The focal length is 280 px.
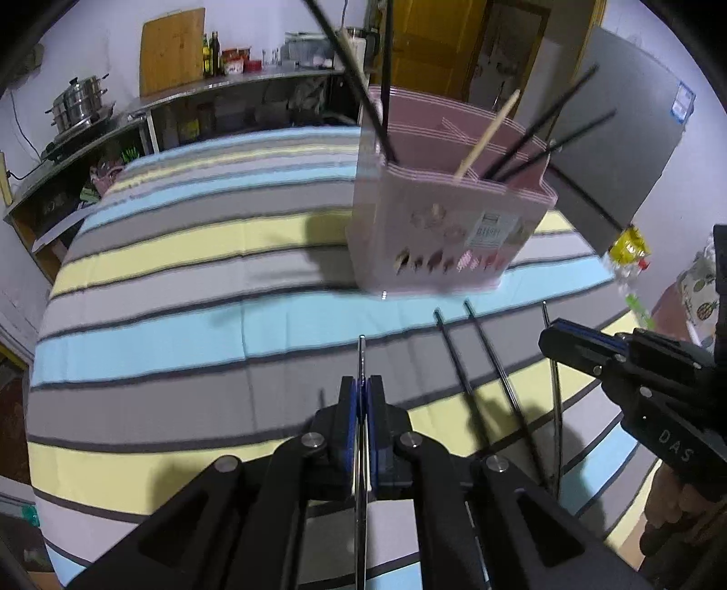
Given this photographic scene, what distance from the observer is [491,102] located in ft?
8.70

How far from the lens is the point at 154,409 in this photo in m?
0.14

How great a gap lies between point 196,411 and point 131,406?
0.186ft

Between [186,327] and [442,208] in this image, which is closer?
[442,208]

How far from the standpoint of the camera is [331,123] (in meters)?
1.35

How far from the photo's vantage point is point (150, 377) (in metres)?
0.16

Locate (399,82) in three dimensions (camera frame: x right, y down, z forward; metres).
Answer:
(0.229, -1.313, 1.192)

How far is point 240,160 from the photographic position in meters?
0.33

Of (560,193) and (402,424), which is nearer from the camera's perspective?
(402,424)

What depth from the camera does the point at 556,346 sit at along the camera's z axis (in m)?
0.12

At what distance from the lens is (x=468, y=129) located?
0.637ft

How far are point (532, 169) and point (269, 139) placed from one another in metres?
0.41

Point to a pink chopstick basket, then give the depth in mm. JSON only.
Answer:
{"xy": [449, 226], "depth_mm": 176}

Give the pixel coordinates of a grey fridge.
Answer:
(626, 122)

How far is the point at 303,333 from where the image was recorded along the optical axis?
0.20 m

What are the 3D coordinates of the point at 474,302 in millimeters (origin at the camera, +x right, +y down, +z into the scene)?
(102, -9, 234)

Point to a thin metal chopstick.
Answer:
(362, 358)

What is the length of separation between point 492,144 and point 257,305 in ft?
0.82

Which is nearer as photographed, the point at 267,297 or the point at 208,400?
the point at 208,400

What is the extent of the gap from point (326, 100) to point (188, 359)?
1.73m
